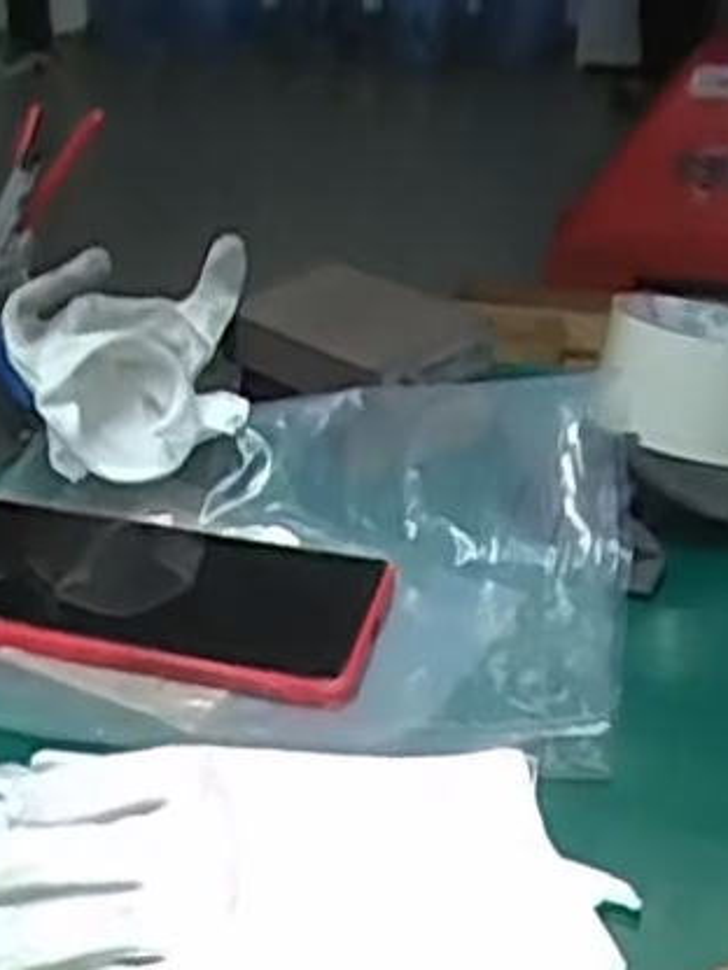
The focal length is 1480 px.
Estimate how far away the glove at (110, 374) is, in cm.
61.0
